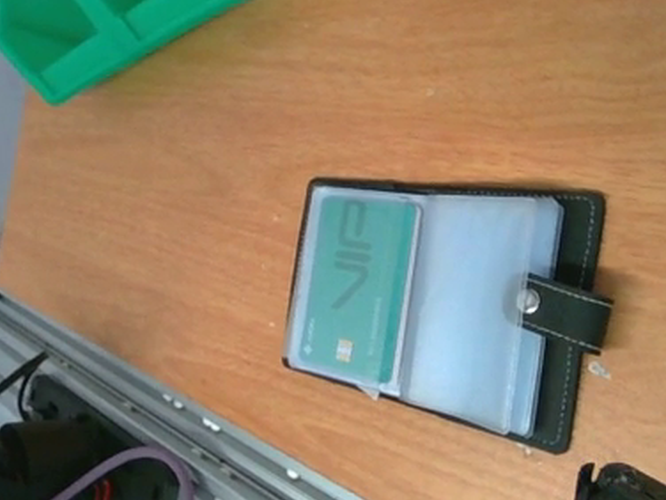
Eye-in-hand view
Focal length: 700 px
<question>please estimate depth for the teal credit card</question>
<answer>34.3 centimetres</answer>
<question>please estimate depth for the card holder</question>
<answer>26.1 centimetres</answer>
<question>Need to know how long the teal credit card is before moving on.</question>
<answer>9.1 centimetres</answer>
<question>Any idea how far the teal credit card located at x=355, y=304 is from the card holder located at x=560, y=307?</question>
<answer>10.4 centimetres</answer>
